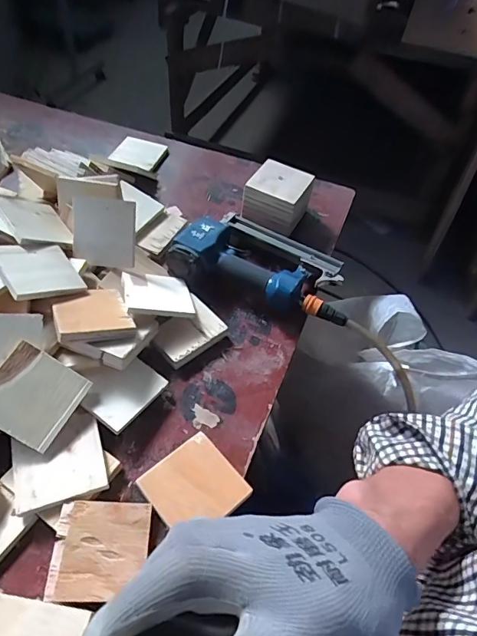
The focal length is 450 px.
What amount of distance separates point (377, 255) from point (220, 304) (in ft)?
4.595

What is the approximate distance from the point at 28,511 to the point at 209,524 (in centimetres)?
28.9

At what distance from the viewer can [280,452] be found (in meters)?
0.847

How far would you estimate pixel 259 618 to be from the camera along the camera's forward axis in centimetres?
19.0

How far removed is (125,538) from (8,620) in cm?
11.5

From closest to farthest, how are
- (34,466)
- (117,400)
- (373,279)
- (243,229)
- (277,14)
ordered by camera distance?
(34,466)
(117,400)
(243,229)
(277,14)
(373,279)

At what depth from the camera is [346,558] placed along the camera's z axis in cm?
23.0

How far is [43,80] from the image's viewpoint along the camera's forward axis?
1804mm

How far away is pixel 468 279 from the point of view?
62.28 inches

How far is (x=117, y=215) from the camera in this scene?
0.592m

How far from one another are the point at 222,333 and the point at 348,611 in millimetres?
425

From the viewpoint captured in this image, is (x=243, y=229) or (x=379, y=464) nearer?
(x=379, y=464)

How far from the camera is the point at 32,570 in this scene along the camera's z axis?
439mm

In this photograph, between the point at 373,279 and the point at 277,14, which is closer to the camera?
the point at 277,14

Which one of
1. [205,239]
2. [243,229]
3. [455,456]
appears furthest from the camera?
[243,229]

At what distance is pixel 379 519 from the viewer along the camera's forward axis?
10.54 inches

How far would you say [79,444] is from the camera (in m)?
0.491

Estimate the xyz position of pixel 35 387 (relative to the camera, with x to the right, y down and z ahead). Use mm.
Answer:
(-219, 74, 486)

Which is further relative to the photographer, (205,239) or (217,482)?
(205,239)

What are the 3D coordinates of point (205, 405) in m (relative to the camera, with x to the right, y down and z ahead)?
(-0.041, 0.108, 0.559)

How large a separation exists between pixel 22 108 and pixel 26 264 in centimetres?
50.0

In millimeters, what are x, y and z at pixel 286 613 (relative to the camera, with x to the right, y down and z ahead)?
(21, 127, 194)

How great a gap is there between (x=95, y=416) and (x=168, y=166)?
0.510m
